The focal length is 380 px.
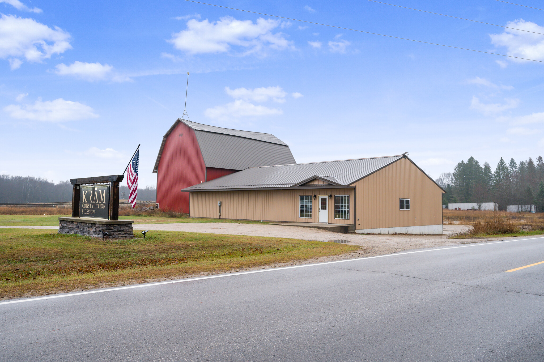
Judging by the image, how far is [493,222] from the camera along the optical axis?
22.6 m

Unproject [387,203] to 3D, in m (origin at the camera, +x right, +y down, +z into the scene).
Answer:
(7.69, 1.46, 25.09)

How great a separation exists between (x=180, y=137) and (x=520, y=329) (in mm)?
36955

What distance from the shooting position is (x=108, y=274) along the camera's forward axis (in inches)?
322

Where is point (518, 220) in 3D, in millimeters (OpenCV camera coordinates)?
(28635, 4600, 43969)

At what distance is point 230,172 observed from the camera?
37250 millimetres

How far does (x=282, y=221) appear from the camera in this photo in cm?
2636

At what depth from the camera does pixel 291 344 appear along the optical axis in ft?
13.0

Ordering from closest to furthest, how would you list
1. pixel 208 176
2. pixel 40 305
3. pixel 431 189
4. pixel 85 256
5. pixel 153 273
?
pixel 40 305 < pixel 153 273 < pixel 85 256 < pixel 431 189 < pixel 208 176

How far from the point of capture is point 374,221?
2394cm

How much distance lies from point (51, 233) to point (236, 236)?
6.68 metres

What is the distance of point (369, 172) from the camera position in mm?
23781

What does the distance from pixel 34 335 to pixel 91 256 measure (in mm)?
6203

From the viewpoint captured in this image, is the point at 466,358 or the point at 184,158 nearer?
the point at 466,358

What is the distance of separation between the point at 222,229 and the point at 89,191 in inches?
307

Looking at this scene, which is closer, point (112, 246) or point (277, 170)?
point (112, 246)

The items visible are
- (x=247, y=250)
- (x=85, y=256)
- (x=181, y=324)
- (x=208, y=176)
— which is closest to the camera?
(x=181, y=324)

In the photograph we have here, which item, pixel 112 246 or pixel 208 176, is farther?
pixel 208 176

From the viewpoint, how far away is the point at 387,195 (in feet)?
82.3

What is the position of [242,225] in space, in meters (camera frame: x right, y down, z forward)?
(-1.83, 2.73, 23.44)

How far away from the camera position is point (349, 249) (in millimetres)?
12805

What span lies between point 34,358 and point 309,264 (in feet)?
21.8

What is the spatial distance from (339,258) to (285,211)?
1574 centimetres
